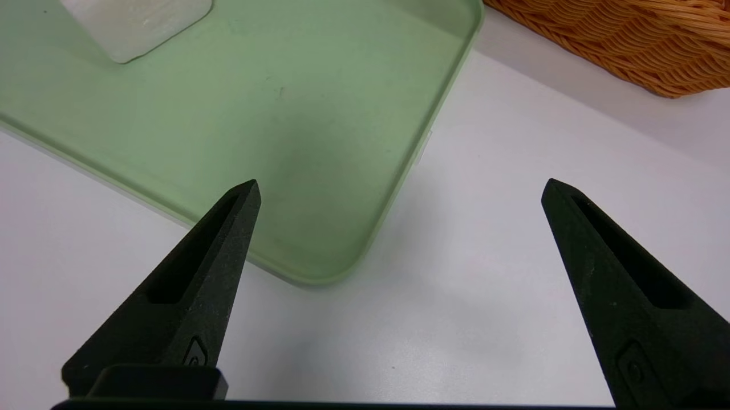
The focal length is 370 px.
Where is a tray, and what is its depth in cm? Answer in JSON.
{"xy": [285, 97], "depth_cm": 26.6}
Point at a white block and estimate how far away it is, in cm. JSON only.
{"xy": [130, 26], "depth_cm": 23.9}
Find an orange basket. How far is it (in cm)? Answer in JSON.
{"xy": [657, 40], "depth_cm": 24.5}
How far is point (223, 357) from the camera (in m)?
0.219
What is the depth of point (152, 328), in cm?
6.6
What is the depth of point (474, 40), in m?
0.295
